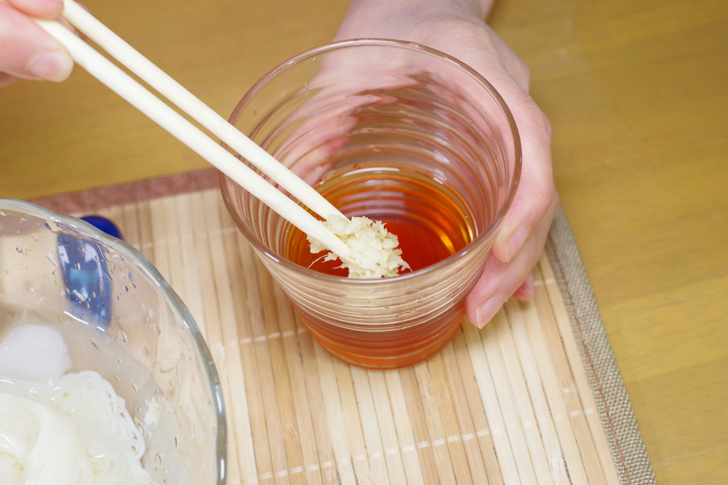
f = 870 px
How far should the jaws open to grab the rim of glass cup at <390, 44>?
(1) 4.8 cm
(2) 15.4 cm
(3) 8.6 cm
Answer: 3
how wide the wooden chopsticks at <188, 129> is?
Answer: 1.2 cm
At what distance from the camera does the wooden chopsticks at <188, 129> appear?
(1) 23.6 cm
(2) 187.1 cm
(3) 93.8 cm
(4) 47.0 cm
Answer: 1
